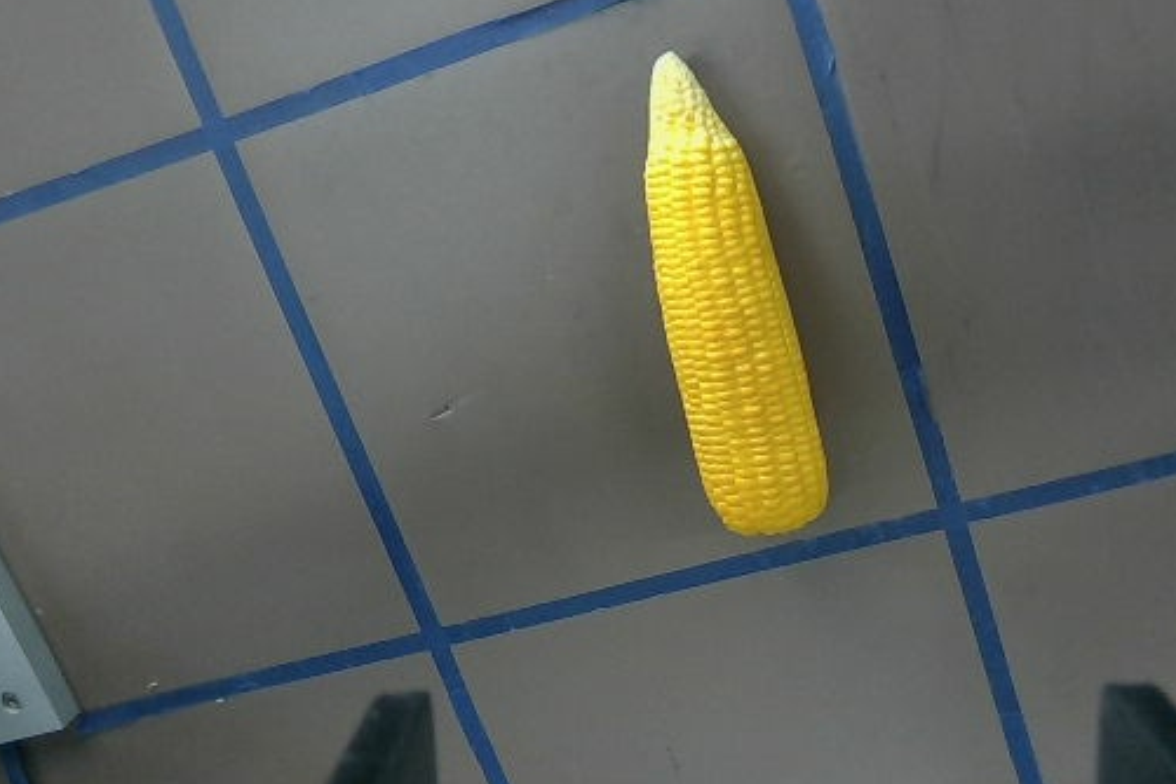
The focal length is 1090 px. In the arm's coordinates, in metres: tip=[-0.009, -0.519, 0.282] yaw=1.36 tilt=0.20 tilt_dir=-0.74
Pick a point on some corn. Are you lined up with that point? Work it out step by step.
Corn: at (731, 336)
Going straight down, the gripper lands at: (776, 292)
Gap right in the image: about -0.015 m
Gap up in the image: about -0.015 m
Image right, in the arm's axes = (cos(yaw), sin(yaw)) = (cos(1.36), sin(1.36)) = (0.209, 0.978)
Image up, in the arm's axes = (-sin(yaw), cos(yaw)) = (-0.978, 0.209)
Move = gap right * image right + gap up * image up = -0.015 * (0.209, 0.978) + (-0.015) * (-0.978, 0.209) = (0.012, -0.018) m
Goal = tip + move = (-0.009, -0.519) + (0.012, -0.018) = (0.003, -0.537) m
Distance to move = sqrt(0.012^2 + (-0.018)^2) = 0.022 m
Lined up (within 0.02 m)? 0.022 >= 0.02, so no
